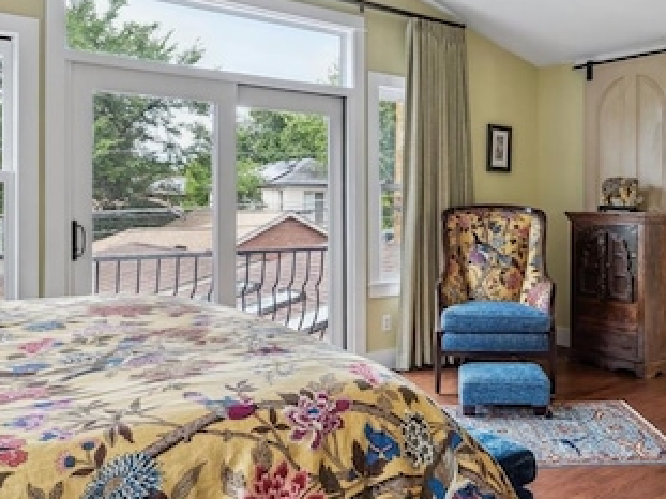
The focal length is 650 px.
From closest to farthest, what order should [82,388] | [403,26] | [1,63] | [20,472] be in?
[20,472] < [82,388] < [1,63] < [403,26]

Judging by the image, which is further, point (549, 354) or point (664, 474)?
point (549, 354)

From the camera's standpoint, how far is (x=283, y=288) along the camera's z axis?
426 centimetres

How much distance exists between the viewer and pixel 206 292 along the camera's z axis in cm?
396

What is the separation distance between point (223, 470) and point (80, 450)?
0.64 ft

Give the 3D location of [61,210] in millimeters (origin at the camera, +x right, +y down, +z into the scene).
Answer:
(-1275, -204, 3504)

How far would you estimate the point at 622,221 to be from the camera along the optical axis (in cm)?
404

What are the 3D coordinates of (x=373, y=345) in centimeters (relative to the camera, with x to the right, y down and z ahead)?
(30, 65, 447)

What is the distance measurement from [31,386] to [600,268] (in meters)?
3.74

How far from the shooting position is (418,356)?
14.7 ft

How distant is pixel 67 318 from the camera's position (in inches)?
80.9

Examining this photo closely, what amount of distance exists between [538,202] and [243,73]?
2.57 meters

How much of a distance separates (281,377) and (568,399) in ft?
9.40

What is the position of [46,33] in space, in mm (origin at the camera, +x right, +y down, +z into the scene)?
(-1336, -1055, 3410)

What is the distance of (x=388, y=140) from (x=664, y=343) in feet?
7.70

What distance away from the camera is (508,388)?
10.7 feet

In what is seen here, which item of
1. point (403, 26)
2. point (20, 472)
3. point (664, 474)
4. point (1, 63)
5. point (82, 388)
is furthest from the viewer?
point (403, 26)

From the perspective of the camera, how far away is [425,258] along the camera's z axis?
4412 millimetres

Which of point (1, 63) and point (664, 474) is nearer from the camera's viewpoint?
point (664, 474)

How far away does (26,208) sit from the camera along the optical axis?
3417 millimetres

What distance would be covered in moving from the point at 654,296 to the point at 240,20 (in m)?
3.14

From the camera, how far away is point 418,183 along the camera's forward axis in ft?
14.3

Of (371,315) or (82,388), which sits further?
(371,315)
